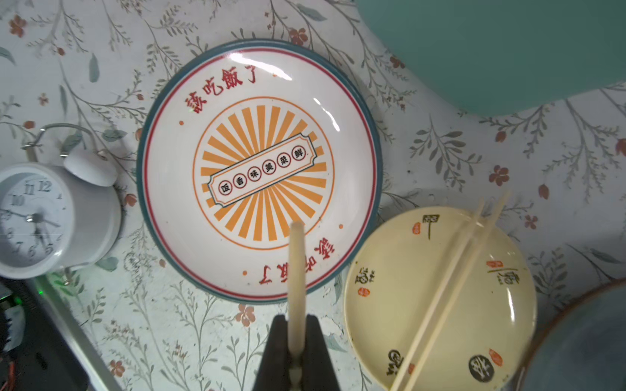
What's the z-distance of point [66, 87] from the camera? Measure in centimeters. Tell me briefly. From the lens, point [66, 87] is about 21.7 cm away.
How far off is point [415, 275] from whoever took this picture? Measure in centimeters. Tell me briefly. Relative to the camera, point [415, 275] sits at a depth of 22.6 cm.
Distance of point [48, 136] from the lens? Measure in centimeters. Tell me briefly. From where the picture was taken, point [48, 136] is about 21.7 cm away.
Tell me the distance from the viewpoint to point [341, 220]. Measure in centimeters. Tell me briefly. Point [341, 220] lies at roughly 21.5 cm from the camera.
Could you work out the distance between point [48, 136] and point [161, 142]? Measure in centimeters. Tell me briefly. From point [48, 136] to point [161, 142] it is 12.2 cm.
Point [161, 142] is how far from the camera? Measure in centimeters. Tell me briefly. From where the picture was taken, point [161, 142] is about 20.3 cm away.
